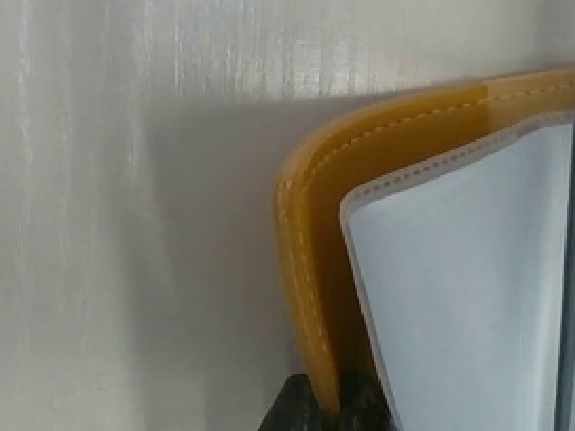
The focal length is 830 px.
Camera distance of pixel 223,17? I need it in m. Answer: 0.124 meters.
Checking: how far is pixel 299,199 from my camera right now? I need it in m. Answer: 0.120 meters.
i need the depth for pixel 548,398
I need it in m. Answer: 0.154 meters.
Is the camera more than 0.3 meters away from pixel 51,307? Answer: Nope.
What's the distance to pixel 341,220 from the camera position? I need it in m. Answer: 0.113 meters.
